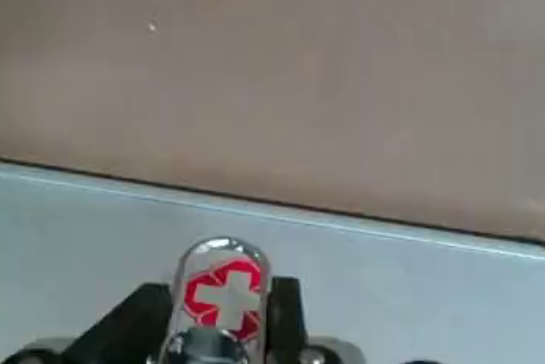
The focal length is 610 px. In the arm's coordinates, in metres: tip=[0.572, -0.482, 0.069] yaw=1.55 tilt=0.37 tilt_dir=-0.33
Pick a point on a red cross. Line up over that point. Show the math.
Red cross: at (219, 297)
Spot straight below the gripper: (217, 309)
Offset right in the picture ≈ -0.002 m
Offset up in the picture ≈ -0.008 m
Picture right, in the arm's axes = (cos(yaw), sin(yaw)) = (cos(1.55), sin(1.55)) = (0.021, 1.000)
Picture up, in the arm's axes = (-sin(yaw), cos(yaw)) = (-1.000, 0.021)
Move = offset right * picture right + offset up * picture up = -0.002 * (0.021, 1.000) + (-0.008) * (-1.000, 0.021) = (0.008, -0.002) m
Goal = tip + move = (0.572, -0.482) + (0.008, -0.002) = (0.580, -0.484) m
Length of the move = sqrt(0.008^2 + (-0.002)^2) = 0.008 m
Lined up before the move (within 0.02 m)? 0.008 < 0.02, so yes
